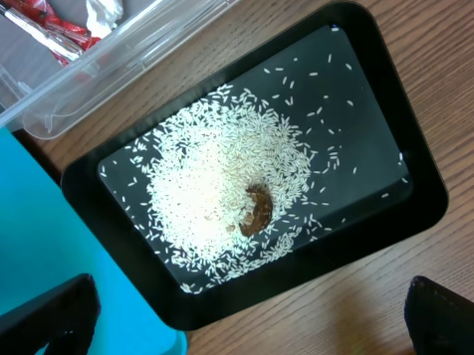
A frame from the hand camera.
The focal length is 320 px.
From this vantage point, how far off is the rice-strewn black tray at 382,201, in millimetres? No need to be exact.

294 millimetres

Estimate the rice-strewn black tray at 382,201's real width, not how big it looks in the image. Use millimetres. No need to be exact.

194 millimetres

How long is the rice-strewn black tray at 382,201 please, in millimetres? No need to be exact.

272 millimetres

